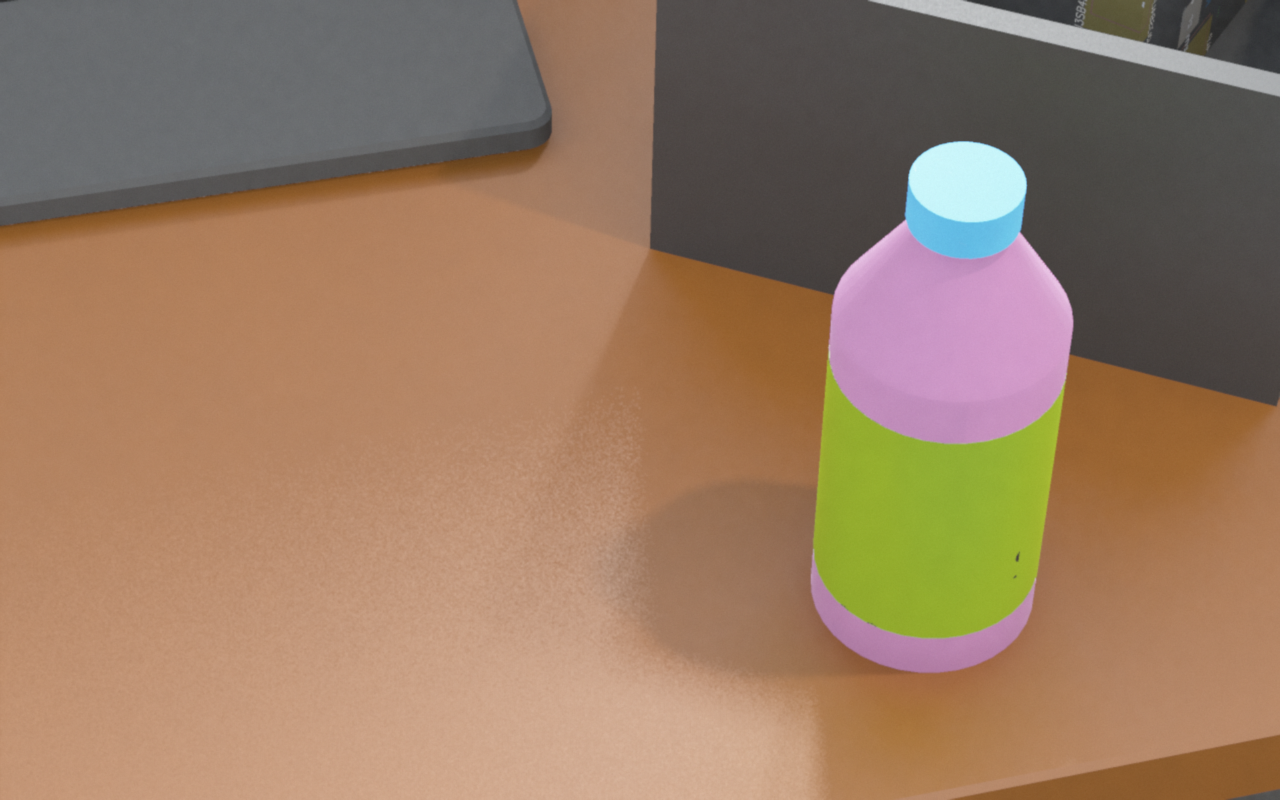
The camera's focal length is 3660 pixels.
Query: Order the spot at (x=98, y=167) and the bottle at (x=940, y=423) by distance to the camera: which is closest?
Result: The bottle at (x=940, y=423)
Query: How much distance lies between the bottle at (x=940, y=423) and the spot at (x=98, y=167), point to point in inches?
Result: 12.8 inches
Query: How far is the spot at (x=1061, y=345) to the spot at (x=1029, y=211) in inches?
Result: 5.0 inches
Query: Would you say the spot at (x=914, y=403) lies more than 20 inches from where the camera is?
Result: Yes
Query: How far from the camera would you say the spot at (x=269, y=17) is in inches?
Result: 47.3 inches
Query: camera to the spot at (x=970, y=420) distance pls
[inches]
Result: 37.7 inches
